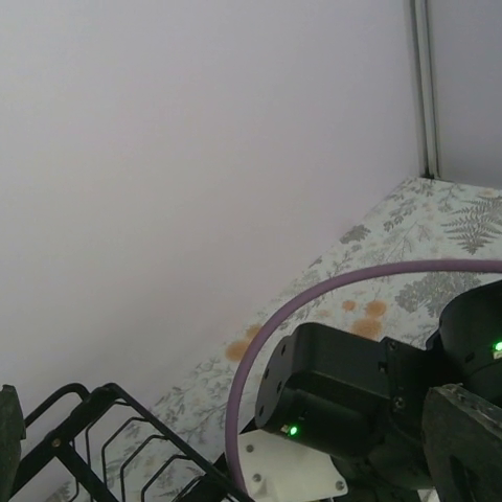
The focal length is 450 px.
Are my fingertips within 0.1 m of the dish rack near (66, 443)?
no
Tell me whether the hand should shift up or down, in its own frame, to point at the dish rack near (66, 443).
down
